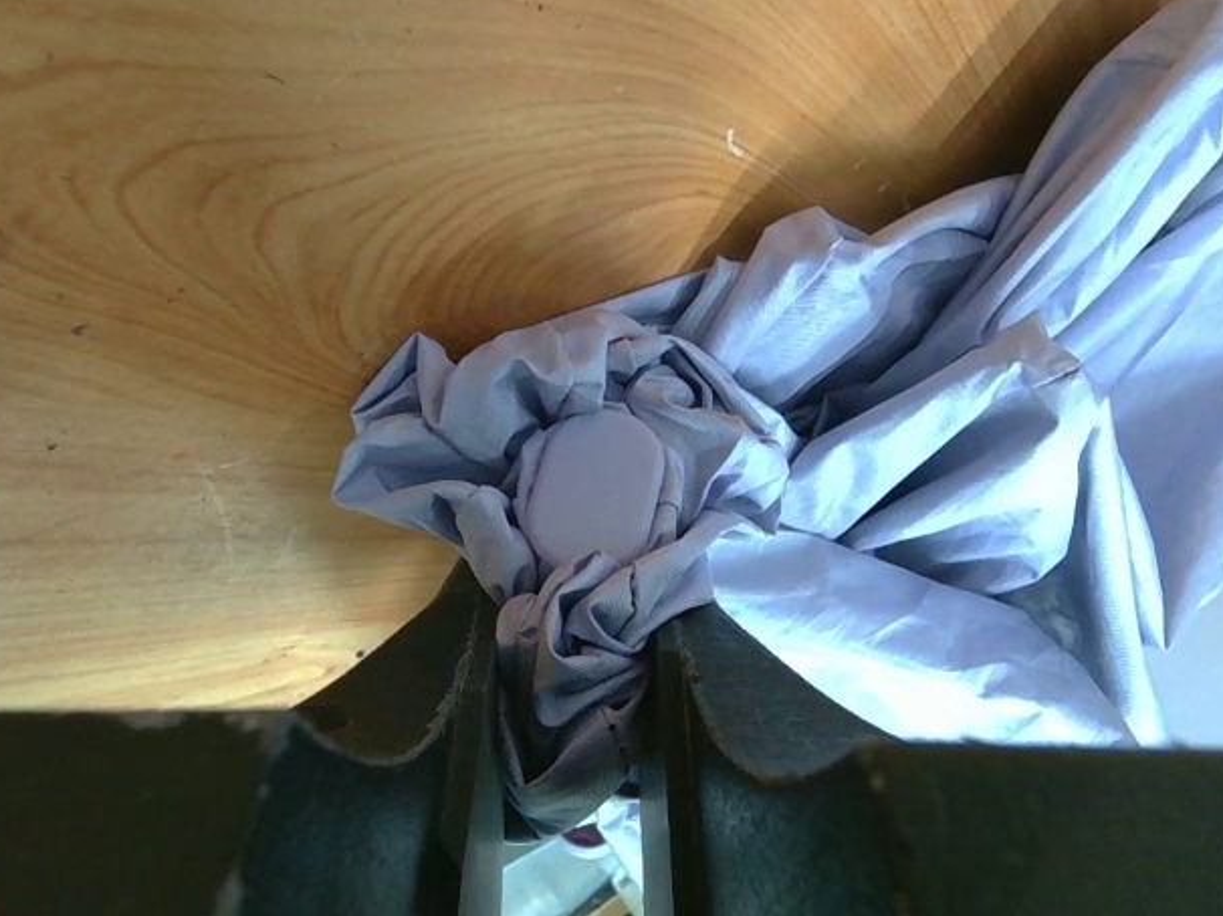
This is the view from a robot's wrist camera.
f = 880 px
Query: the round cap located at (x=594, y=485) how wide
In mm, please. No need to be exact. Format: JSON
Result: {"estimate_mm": 16}
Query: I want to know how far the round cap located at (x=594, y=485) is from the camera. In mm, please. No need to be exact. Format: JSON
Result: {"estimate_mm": 113}
